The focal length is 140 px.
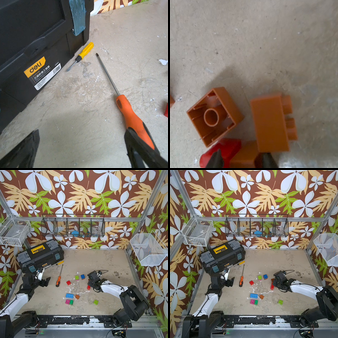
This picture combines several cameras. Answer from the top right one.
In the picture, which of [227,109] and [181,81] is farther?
[181,81]

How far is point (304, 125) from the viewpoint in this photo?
115mm

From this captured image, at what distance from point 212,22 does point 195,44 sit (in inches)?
1.04

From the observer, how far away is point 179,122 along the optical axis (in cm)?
14.3

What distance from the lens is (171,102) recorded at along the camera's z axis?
0.14 meters

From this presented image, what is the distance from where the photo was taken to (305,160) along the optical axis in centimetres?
11.6

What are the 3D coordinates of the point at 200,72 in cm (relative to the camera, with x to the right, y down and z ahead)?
(-5.3, -1.0, 13.5)

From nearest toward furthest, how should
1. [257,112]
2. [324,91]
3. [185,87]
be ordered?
[257,112] < [324,91] < [185,87]

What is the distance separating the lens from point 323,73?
11.1 cm

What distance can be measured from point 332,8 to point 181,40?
5.35 inches

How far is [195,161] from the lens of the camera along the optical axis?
140 millimetres

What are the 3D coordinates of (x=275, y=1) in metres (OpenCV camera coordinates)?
(0.018, -0.063, 0.117)

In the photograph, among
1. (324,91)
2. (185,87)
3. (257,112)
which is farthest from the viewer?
(185,87)

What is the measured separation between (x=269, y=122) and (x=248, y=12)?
87 millimetres

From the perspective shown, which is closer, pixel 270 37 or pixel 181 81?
pixel 270 37

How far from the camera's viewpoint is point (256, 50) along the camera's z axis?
122 millimetres

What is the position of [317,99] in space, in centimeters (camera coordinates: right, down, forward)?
(4.7, 1.1, 11.2)

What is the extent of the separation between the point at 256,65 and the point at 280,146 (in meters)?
0.06

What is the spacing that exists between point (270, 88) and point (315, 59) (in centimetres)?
3.9

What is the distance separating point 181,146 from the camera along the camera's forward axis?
14.3 cm

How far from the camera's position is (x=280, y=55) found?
11.7cm

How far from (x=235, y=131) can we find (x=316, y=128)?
2.58 inches
